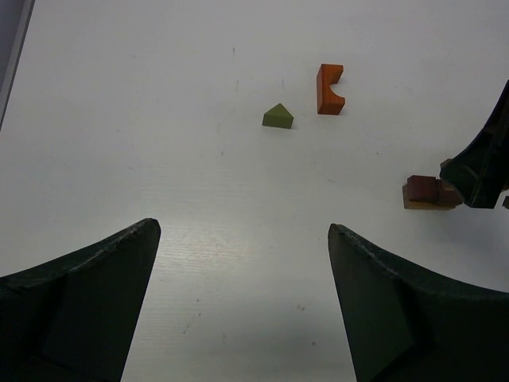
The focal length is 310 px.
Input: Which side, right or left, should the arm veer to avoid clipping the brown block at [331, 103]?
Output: left
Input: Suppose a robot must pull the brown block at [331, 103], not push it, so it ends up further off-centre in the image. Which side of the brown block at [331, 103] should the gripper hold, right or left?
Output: right
